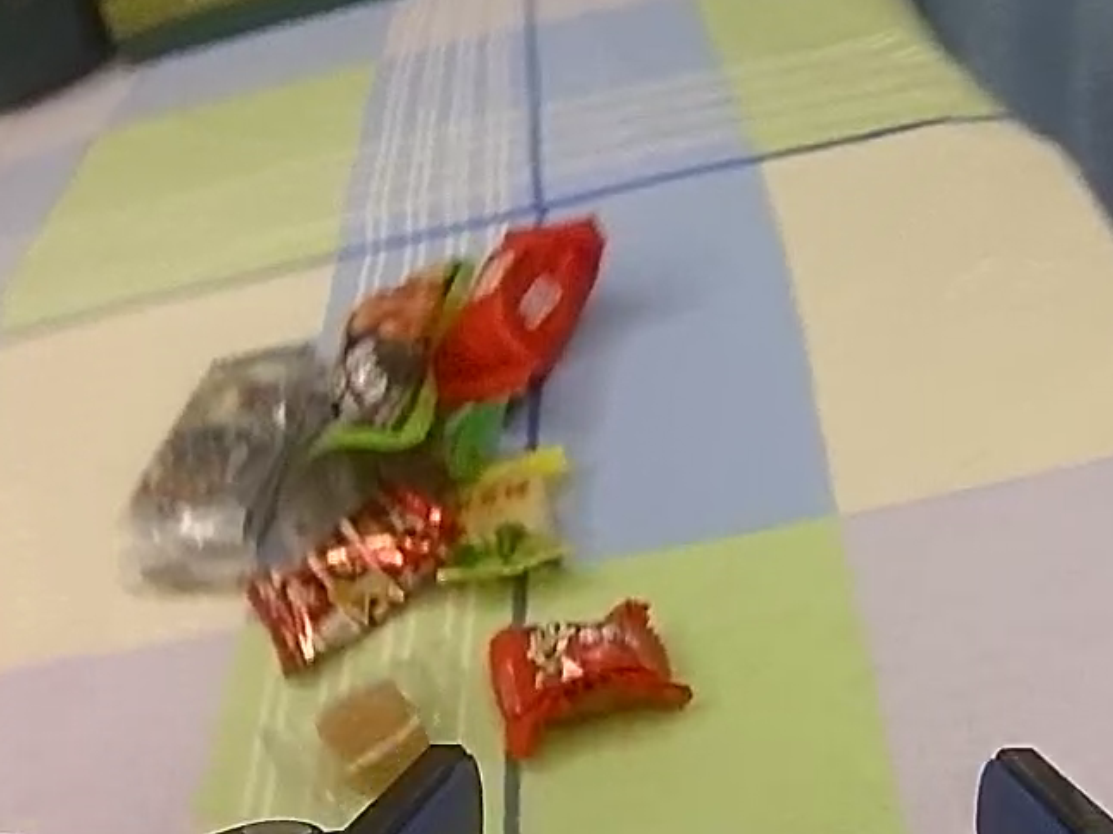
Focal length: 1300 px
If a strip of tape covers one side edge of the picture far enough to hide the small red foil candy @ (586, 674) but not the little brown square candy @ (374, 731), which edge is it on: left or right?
Right
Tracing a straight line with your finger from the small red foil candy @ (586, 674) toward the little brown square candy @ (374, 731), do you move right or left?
Left
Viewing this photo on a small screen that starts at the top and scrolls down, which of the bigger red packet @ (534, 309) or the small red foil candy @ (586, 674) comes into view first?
The bigger red packet
